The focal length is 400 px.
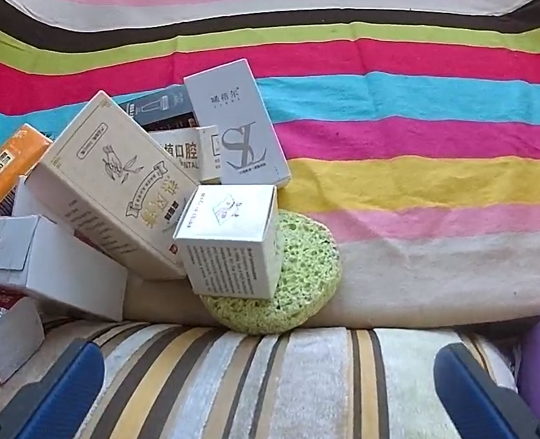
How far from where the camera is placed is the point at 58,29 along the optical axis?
1.427 feet

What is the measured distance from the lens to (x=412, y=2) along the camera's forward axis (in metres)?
0.43

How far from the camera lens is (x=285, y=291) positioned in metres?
0.20

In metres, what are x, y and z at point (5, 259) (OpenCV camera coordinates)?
(-0.118, 0.017, 0.147)

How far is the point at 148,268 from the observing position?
20.9 cm

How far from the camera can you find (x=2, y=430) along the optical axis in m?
0.06

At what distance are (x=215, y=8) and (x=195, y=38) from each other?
0.09m

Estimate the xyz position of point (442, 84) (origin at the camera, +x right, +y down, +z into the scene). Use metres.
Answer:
(0.155, -0.122, 0.318)

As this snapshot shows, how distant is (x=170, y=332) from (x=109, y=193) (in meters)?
0.08

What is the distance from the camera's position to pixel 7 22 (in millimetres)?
381

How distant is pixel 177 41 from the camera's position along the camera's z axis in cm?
41.2

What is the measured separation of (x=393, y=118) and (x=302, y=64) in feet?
0.37

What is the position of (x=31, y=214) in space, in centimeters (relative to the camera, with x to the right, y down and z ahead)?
(-13.5, -0.4, 19.6)

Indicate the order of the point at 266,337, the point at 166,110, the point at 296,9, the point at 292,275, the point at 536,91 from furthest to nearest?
the point at 296,9, the point at 536,91, the point at 166,110, the point at 292,275, the point at 266,337

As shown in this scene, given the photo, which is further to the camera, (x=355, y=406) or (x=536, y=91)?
(x=536, y=91)

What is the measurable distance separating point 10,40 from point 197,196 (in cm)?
41.6

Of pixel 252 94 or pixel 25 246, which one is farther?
pixel 252 94

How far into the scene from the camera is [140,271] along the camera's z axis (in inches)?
8.66

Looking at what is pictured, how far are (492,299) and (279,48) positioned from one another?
0.30m

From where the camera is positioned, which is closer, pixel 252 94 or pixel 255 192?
pixel 255 192

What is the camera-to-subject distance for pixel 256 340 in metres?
0.18

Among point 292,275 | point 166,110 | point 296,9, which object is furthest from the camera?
point 296,9

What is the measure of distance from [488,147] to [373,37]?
0.592ft
